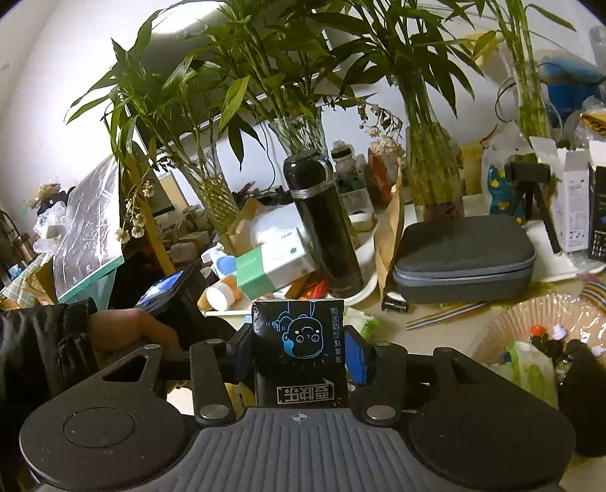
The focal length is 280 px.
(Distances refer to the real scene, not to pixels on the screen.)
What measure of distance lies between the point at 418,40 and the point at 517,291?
0.410 metres

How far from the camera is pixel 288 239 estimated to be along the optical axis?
50.9 centimetres

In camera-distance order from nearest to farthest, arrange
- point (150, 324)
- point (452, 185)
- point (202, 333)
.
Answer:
point (150, 324) → point (202, 333) → point (452, 185)

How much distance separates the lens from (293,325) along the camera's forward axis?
125 mm

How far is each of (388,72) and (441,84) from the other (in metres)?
0.159

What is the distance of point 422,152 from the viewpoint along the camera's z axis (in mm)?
447

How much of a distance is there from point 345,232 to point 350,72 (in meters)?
0.254

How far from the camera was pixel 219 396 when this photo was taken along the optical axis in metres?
0.062

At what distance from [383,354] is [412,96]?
0.479 metres

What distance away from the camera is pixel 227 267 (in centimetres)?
61.9

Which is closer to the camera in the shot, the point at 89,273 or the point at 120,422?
the point at 120,422

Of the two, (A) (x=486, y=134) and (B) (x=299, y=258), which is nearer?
(B) (x=299, y=258)

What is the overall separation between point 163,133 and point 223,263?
0.333 m

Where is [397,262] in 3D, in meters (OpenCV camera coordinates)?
(0.136, -0.001, 0.376)

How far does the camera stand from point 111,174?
2.388 ft

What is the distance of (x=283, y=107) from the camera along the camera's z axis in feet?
1.396

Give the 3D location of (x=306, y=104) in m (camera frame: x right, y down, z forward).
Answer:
(0.011, -0.253, 0.404)

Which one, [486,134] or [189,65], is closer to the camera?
[189,65]

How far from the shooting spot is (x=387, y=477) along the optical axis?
0.123ft

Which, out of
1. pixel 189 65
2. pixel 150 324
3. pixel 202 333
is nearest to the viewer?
pixel 150 324

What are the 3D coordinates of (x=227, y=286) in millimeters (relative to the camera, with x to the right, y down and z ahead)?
(-137, 45, 536)

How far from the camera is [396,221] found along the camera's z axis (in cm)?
33.7

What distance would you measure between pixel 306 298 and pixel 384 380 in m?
0.426
